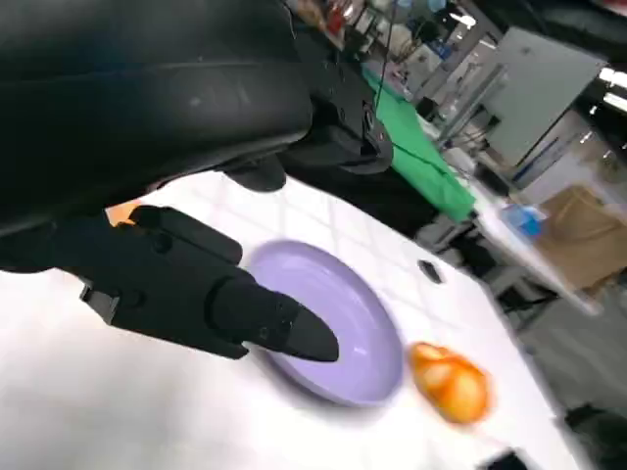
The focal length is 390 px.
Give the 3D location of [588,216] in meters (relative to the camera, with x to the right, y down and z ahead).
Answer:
(0.817, -0.060, 1.158)

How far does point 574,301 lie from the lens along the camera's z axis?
114.7cm

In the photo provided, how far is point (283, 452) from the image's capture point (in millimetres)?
278

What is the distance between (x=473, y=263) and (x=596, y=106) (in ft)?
14.905

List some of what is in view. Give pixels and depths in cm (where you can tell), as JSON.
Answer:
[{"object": "plate", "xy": [343, 377], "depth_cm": 36.6}, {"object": "bread", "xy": [121, 210]}]

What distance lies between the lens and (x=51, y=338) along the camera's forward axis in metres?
0.236

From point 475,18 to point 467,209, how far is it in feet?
16.522

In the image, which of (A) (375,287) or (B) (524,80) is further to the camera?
(B) (524,80)

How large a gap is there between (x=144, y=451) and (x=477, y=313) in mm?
636

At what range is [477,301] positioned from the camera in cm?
76.6

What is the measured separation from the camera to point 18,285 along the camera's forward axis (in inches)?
9.67

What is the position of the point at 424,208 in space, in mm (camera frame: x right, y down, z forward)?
(256, -69, 935)

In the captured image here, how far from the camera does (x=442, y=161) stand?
1027mm

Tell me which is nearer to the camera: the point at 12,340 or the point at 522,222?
the point at 12,340

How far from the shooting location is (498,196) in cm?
158.2

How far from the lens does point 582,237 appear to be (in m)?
1.162

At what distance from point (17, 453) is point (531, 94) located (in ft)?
4.561

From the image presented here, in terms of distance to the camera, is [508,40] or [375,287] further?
[508,40]
